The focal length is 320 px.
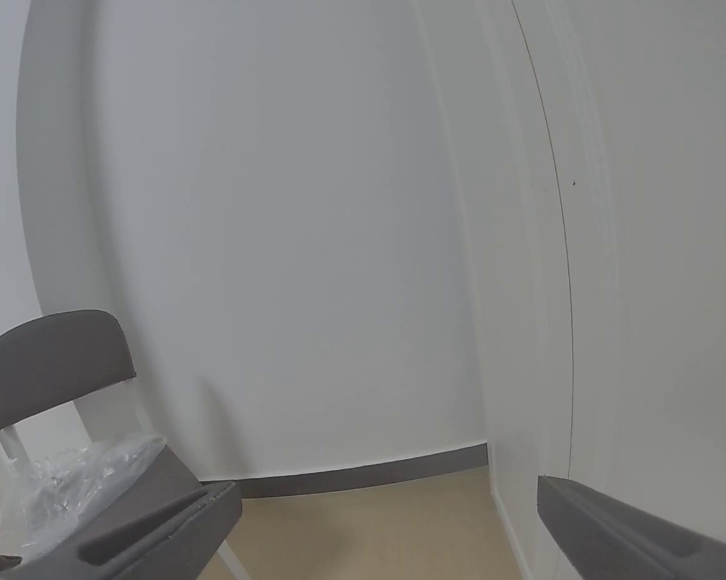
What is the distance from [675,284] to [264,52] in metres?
1.02

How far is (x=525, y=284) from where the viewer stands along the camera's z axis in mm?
343

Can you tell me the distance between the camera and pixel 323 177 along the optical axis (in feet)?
2.71

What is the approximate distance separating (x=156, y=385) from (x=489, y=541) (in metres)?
1.12

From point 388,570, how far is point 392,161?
1046mm

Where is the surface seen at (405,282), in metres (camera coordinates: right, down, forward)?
(0.112, -0.021, 0.855)

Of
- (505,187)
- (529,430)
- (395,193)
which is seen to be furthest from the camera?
(395,193)

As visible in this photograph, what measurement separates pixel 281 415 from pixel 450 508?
1.919 feet

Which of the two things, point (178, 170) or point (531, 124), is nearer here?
point (531, 124)

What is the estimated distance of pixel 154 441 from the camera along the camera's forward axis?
0.56 metres

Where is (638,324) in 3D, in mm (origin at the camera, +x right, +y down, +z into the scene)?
(176, 18, 164)

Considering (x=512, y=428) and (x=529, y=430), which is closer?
(x=529, y=430)

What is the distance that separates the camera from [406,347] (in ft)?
2.90

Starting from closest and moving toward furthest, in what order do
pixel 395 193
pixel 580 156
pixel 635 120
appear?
pixel 635 120 → pixel 580 156 → pixel 395 193

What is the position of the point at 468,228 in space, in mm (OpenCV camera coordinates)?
(188, -112, 561)

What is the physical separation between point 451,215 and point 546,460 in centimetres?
63.1

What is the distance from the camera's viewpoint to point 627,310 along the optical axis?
0.17 meters

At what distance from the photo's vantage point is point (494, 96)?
311 mm

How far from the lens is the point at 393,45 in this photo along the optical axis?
752mm

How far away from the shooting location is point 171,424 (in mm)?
978

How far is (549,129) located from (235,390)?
3.292 ft

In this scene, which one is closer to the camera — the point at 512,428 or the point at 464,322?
the point at 512,428

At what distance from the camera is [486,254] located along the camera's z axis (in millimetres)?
477
